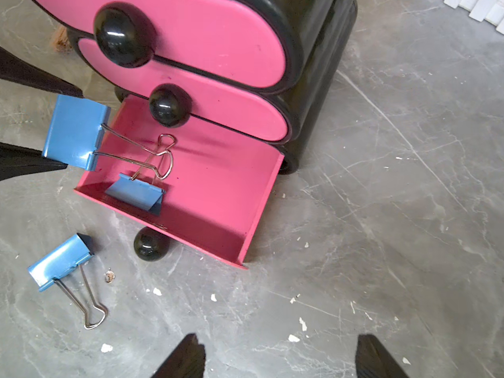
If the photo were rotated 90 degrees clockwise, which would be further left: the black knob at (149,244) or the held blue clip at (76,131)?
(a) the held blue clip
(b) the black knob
(b) the black knob
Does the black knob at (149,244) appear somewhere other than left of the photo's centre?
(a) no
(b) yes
(a) no
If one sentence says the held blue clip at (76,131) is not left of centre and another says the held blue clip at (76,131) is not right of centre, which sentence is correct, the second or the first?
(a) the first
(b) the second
(b) the second
